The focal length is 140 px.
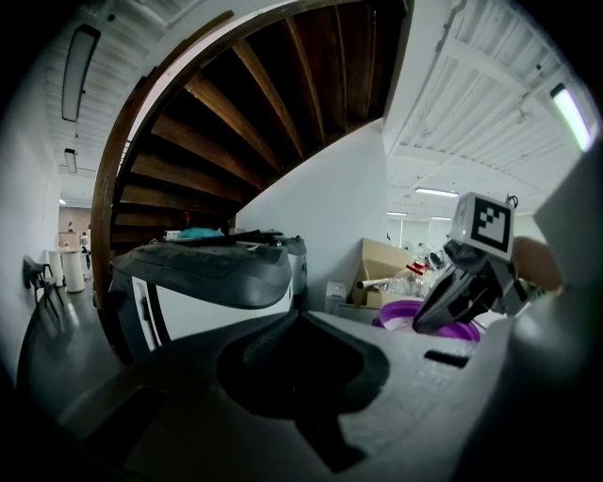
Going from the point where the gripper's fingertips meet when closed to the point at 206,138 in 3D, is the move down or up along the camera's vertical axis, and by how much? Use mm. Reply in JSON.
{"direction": "up", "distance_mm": 729}

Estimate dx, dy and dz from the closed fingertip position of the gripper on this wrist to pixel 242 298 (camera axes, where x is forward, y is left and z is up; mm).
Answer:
(157, 123, -65)

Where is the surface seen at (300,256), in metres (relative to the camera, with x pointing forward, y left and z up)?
(1.063, -0.006, -0.118)

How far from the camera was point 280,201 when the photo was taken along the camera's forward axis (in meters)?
1.495

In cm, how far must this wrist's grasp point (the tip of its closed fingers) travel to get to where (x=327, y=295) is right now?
98.7

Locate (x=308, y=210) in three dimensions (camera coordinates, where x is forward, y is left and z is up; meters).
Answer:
(1.450, -0.096, 0.317)

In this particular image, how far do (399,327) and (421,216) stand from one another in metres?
6.553

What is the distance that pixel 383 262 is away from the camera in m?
1.160

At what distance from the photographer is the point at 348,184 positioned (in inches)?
53.32

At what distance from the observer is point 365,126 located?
1247 mm

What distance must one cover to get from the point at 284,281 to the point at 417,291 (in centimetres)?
80.1

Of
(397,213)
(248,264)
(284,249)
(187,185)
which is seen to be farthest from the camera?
(397,213)

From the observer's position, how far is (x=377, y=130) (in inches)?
48.62

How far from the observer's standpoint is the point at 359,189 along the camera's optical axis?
4.407ft

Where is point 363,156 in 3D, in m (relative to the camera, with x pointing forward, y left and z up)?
(1.296, -0.673, 0.890)

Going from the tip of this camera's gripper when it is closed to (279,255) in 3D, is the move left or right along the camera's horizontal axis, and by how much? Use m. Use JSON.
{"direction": "left", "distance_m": 0.065}

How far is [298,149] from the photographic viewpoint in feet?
3.888

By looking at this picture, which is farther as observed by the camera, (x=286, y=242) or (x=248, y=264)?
(x=286, y=242)

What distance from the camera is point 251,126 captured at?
81.4cm

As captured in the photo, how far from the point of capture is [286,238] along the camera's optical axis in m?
1.052

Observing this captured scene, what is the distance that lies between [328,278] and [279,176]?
3.947ft

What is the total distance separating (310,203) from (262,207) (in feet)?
1.768

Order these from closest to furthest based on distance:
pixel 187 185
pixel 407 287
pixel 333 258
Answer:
pixel 407 287, pixel 187 185, pixel 333 258

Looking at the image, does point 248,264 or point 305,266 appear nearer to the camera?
point 248,264

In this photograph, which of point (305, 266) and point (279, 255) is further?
point (305, 266)

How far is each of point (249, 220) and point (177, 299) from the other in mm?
1457

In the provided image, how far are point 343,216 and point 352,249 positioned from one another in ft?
1.125
